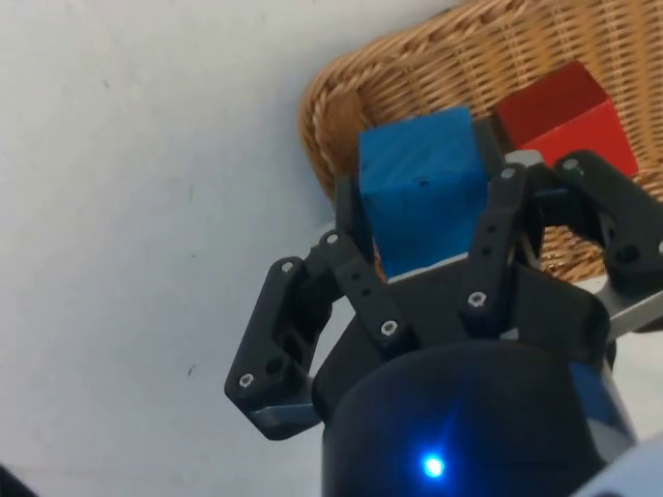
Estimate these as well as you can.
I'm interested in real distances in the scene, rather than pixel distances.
How far is pixel [381, 103] away from pixel [199, 364]?
approximately 10.8 inches
Find the distance between pixel [267, 462] and the camera.
approximately 24.0 inches
At what distance from the camera does pixel [125, 87] appear?
approximately 14.3 inches
How far away from the viewer does pixel [381, 103] sit?
approximately 14.1 inches
Between pixel [172, 233] and pixel [434, 56], how far is it?
approximately 8.2 inches
How far into the scene is pixel [172, 233], counting from the camera?
approximately 16.9 inches
